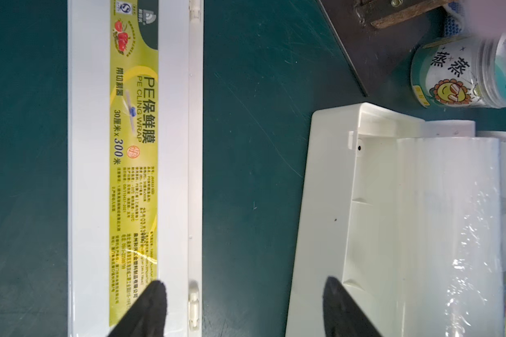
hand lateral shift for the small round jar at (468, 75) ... right: 233 mm
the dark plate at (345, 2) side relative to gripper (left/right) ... right
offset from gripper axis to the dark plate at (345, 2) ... right: 108 mm; up: 68 mm
